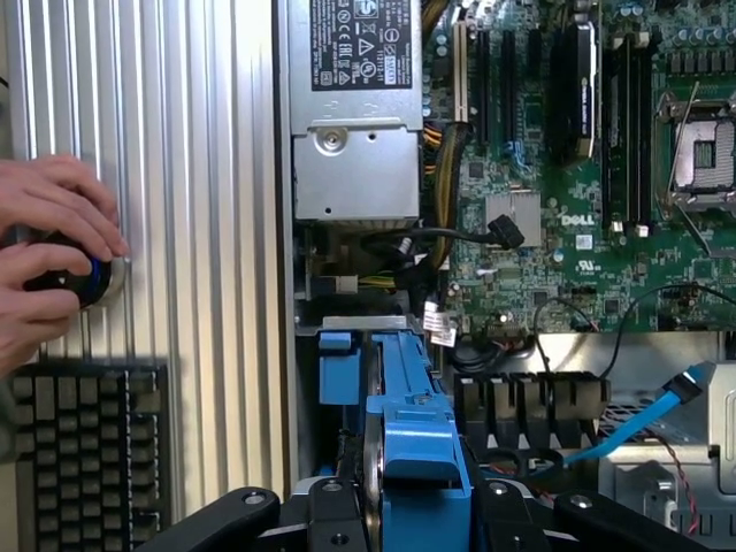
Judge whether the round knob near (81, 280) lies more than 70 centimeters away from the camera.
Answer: Nope
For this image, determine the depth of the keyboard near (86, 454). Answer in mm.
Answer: About 377 millimeters
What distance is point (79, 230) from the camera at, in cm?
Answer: About 35.1 centimeters
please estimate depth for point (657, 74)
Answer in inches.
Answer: About 14.2 inches
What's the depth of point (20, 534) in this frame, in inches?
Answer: About 15.1 inches
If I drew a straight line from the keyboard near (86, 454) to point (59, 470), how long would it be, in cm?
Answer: About 3.1 centimeters
